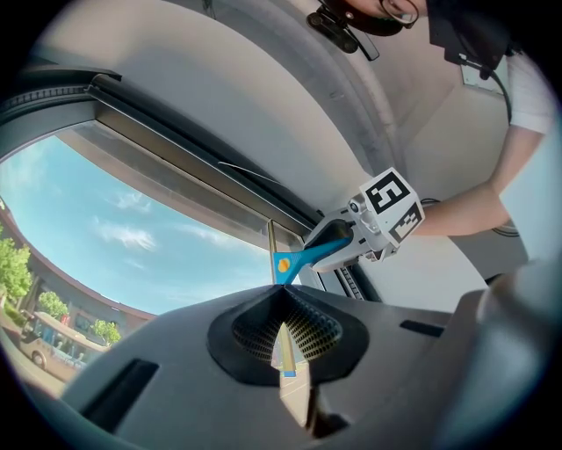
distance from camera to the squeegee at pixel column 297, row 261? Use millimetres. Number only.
227
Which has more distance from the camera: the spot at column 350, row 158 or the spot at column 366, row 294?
spot at column 350, row 158
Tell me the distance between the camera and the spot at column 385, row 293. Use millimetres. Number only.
281
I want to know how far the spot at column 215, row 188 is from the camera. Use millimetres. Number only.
329
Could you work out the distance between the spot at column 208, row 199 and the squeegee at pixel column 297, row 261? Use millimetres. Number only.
312
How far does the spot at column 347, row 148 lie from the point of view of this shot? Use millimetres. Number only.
415
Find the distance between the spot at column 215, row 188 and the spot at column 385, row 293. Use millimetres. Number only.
545
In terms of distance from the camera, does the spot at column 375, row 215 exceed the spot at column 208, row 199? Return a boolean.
false
